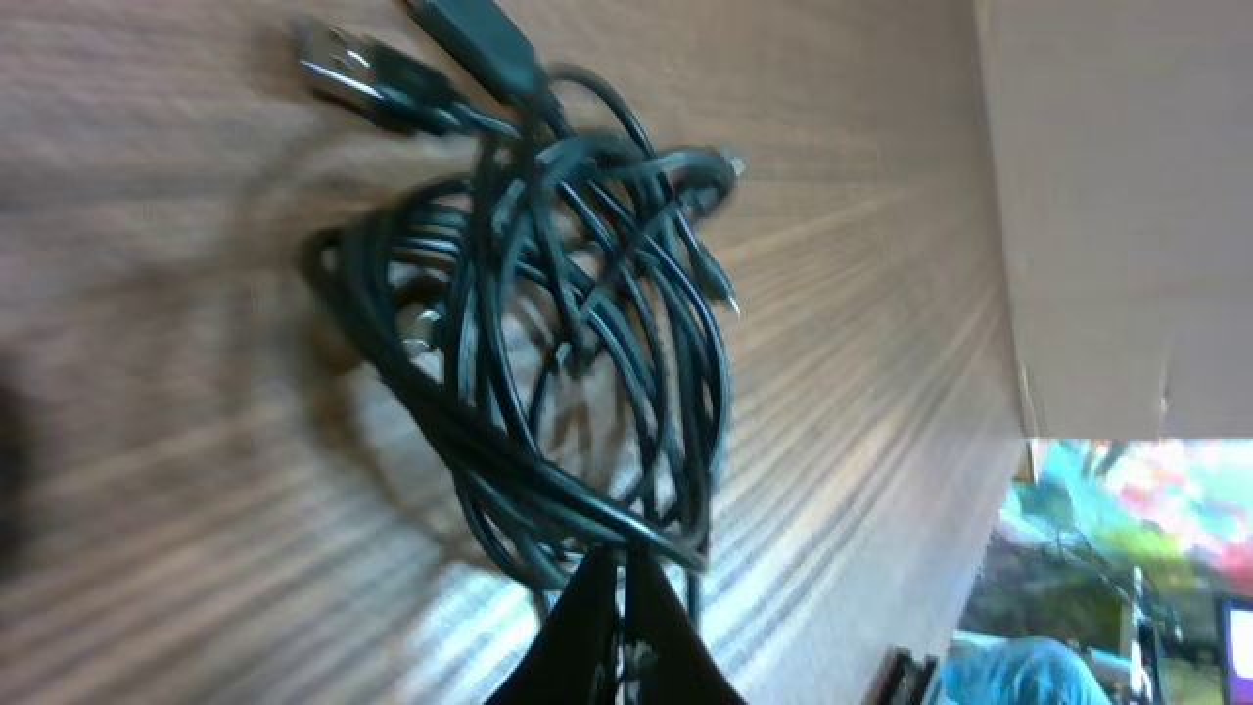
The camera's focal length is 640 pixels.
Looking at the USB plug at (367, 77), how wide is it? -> Around 1.4 cm
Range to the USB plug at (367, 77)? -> Around 11.9 cm
